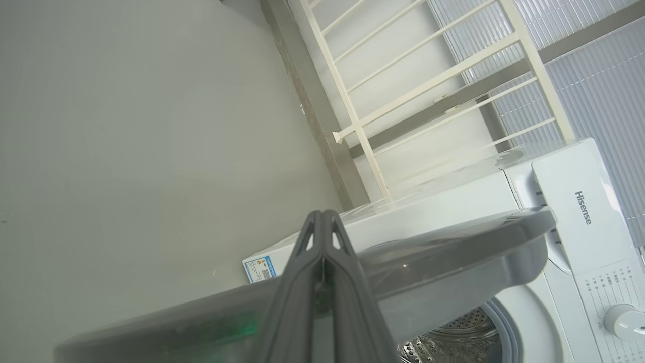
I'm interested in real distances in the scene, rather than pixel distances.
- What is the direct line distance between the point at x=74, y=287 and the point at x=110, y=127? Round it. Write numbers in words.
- Fourteen inches.
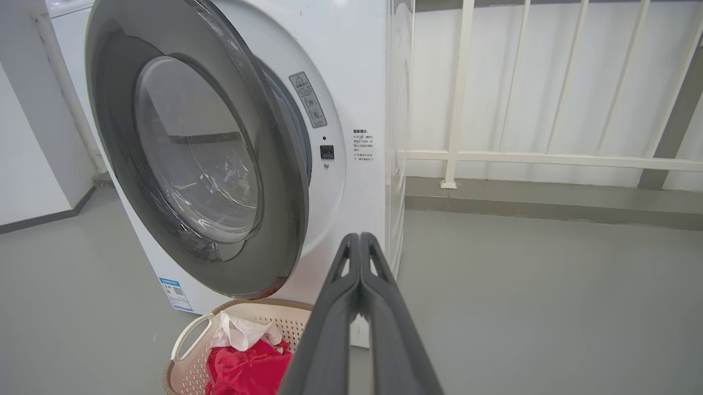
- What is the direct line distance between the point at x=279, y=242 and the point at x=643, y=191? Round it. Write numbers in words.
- Sixty inches.
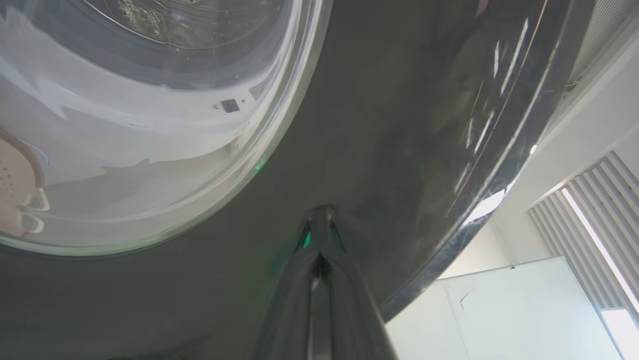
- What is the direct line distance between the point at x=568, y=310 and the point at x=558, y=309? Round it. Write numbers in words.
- Two inches.
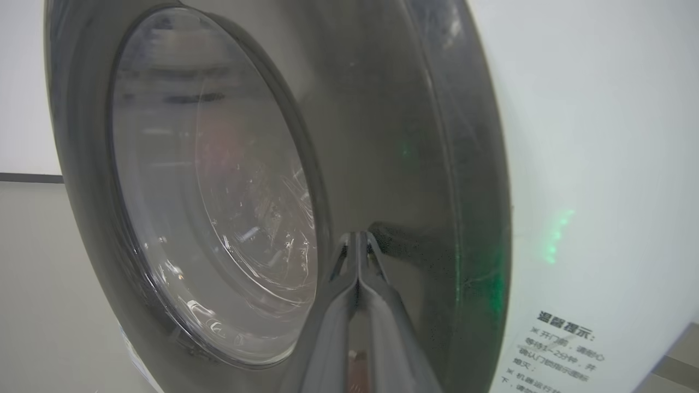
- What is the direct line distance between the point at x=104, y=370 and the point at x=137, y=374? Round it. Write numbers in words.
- Three inches.
